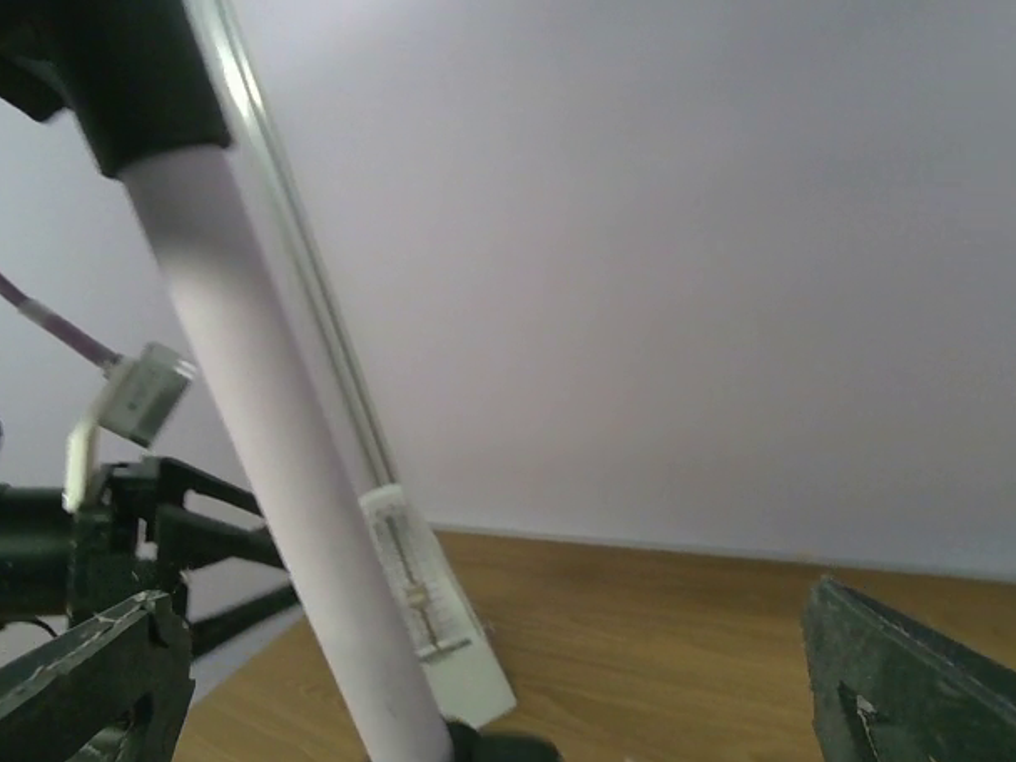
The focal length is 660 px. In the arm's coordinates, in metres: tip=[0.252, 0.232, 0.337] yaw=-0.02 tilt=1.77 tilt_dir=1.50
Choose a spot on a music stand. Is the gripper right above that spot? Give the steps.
Music stand: at (291, 468)
Spot straight below the gripper: below the image
Offset right in the image ~ -0.037 m
Offset up in the image ~ 0.038 m
Image right, in the arm's axes = (cos(yaw), sin(yaw)) = (cos(-0.02), sin(-0.02)) = (1.000, -0.020)
Image up, in the arm's axes = (-sin(yaw), cos(yaw)) = (0.020, 1.000)
Move = offset right * image right + offset up * image up = -0.037 * (1.000, -0.020) + 0.038 * (0.020, 1.000) = (-0.036, 0.039) m
Goal = tip + move = (0.252, 0.232) + (-0.036, 0.039) = (0.216, 0.271) m
Length of the move = sqrt((-0.036)**2 + 0.039**2) = 0.053 m
Lined up (within 0.02 m)? 0.053 >= 0.02, so no
